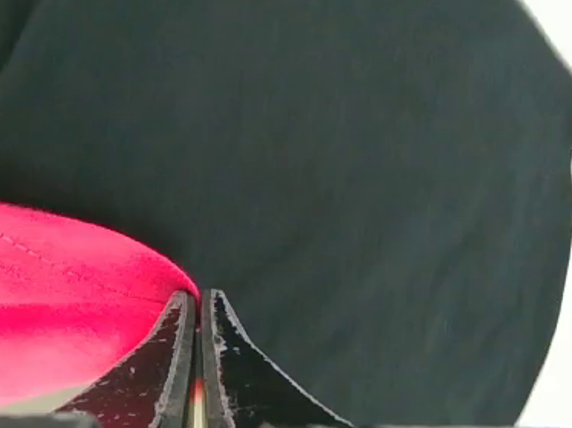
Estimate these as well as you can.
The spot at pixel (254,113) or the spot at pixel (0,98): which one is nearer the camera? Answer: The spot at pixel (0,98).
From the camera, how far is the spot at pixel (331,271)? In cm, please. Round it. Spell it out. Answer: Twenty-one centimetres.
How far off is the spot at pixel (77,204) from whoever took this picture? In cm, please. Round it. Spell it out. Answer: Fifteen centimetres.
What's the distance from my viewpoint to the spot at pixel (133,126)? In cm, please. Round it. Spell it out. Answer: Fifteen centimetres.
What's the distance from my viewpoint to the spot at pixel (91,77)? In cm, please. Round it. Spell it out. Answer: Fifteen centimetres.
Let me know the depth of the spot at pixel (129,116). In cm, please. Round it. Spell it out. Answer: Fifteen centimetres.
